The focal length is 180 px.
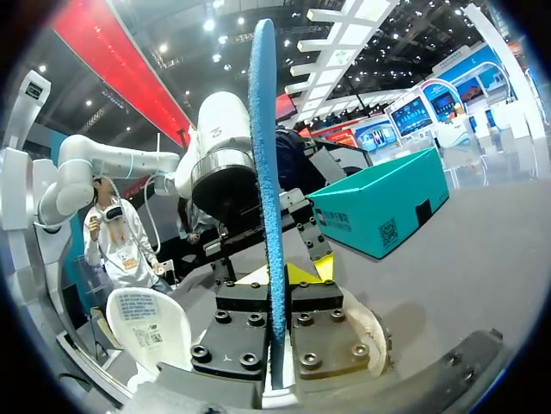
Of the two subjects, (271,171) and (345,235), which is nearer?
(271,171)

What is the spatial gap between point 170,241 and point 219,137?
2.583m

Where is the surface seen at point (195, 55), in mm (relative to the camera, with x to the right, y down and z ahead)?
(-2446, -4132, 3655)

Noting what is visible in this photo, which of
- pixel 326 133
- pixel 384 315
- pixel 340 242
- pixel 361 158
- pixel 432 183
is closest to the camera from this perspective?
pixel 384 315

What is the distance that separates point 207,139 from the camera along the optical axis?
0.235 m

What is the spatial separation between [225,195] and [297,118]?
7.488 meters

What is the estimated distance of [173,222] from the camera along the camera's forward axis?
2.367 m

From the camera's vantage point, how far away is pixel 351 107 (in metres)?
6.948

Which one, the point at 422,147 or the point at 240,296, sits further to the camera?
the point at 422,147

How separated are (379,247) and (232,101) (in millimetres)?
377

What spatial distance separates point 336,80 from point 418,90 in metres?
3.433

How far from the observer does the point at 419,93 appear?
14.238 feet

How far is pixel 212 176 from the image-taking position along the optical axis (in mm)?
145

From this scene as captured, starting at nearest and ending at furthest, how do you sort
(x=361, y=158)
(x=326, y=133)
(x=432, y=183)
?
1. (x=432, y=183)
2. (x=361, y=158)
3. (x=326, y=133)

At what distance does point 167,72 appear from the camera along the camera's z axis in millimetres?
3676

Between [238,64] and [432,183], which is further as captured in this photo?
[238,64]

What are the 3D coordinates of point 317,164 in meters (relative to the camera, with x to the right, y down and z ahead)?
(0.180, -0.164, 0.850)

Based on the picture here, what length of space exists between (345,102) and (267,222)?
851.0cm

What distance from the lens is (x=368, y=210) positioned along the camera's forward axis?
290 millimetres

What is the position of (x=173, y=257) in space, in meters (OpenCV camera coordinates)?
(-1.510, 0.837, 2.195)

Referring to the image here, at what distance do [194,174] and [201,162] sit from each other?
0.013 metres

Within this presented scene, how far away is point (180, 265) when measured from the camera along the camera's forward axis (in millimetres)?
2171

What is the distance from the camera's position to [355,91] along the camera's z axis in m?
6.458
